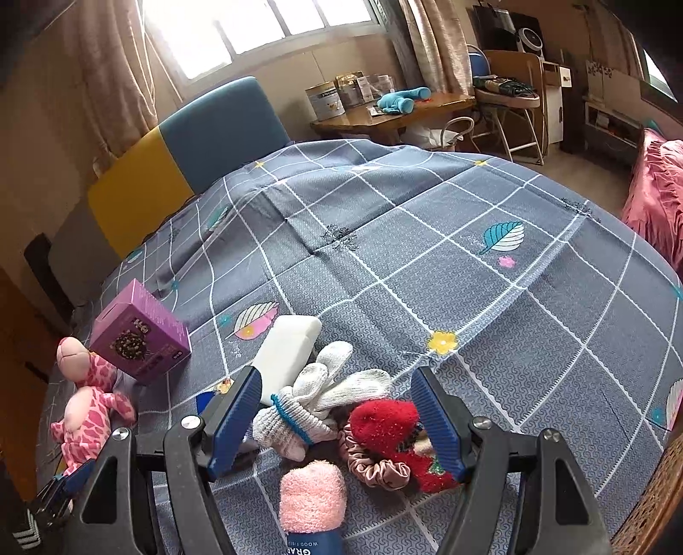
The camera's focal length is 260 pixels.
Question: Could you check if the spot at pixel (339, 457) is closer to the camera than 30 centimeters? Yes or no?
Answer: Yes

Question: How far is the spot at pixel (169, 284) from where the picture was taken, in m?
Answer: Around 0.495 meters

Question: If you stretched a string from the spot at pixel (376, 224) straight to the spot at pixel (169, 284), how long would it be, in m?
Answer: Around 0.451 meters

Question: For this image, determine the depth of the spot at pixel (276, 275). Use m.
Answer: Around 0.355 meters

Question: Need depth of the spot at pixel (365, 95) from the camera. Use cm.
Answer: Around 93.9 centimeters

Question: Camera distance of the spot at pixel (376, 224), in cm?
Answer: Around 35.4 centimeters

